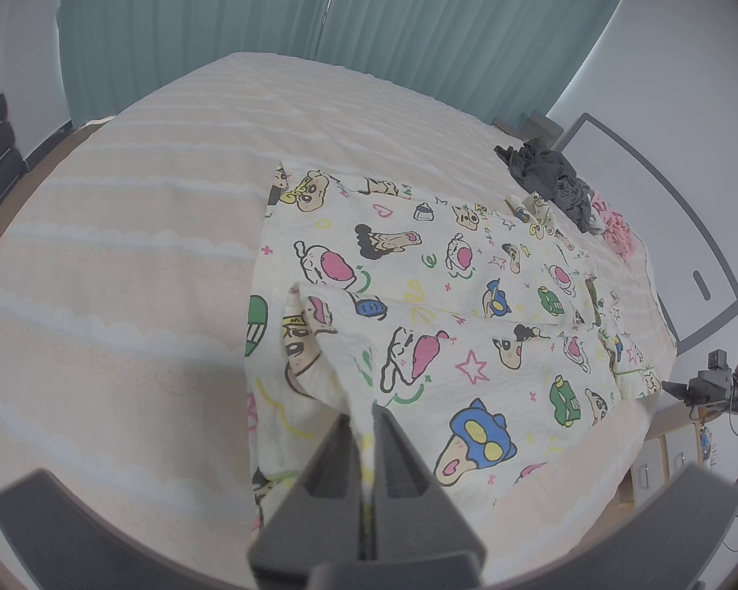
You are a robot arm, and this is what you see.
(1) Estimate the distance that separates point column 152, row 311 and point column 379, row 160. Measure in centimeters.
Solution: 31.5 centimetres
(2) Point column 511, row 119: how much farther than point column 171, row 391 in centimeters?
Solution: 126.8 centimetres
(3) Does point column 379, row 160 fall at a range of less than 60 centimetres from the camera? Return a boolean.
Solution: True
